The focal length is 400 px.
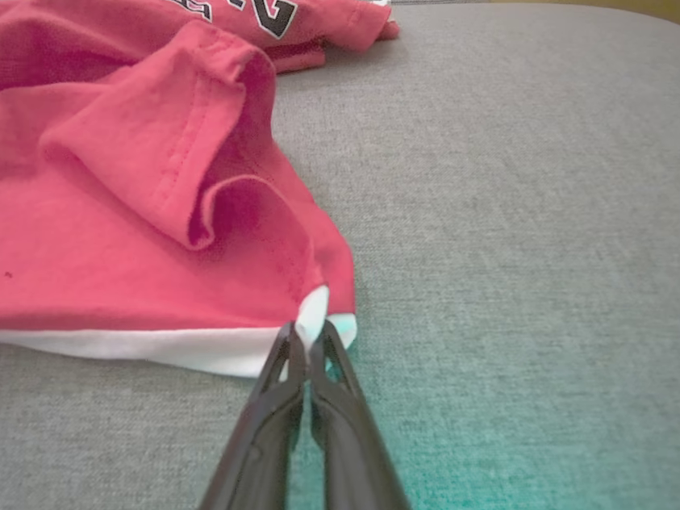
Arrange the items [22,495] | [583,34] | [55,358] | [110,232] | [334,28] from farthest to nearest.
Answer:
[583,34], [334,28], [110,232], [55,358], [22,495]

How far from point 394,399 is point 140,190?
0.308ft

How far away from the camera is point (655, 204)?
0.519 ft

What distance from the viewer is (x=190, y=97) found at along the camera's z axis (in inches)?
4.94

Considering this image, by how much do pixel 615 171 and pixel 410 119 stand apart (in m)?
0.085

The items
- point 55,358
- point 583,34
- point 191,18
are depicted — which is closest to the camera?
point 55,358

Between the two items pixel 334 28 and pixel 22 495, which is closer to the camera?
pixel 22 495

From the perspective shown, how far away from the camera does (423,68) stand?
227mm

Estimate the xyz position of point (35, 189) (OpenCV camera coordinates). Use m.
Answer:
(-0.109, -0.024, 0.135)

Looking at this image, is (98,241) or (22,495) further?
(98,241)

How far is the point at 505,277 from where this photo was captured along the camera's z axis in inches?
5.14

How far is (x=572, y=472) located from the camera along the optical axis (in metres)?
0.095

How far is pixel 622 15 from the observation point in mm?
358

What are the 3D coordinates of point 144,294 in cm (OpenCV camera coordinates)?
(-5.7, 1.1, 11.1)

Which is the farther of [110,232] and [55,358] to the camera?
[110,232]

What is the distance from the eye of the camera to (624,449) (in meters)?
0.099

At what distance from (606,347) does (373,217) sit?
8.0 centimetres

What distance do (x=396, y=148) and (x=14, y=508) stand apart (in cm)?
17.1

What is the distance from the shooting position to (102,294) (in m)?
0.109

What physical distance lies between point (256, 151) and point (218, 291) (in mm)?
50

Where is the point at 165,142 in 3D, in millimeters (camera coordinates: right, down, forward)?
(-53, -34, 121)

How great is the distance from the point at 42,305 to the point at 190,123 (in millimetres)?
69

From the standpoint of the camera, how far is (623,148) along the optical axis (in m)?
0.183
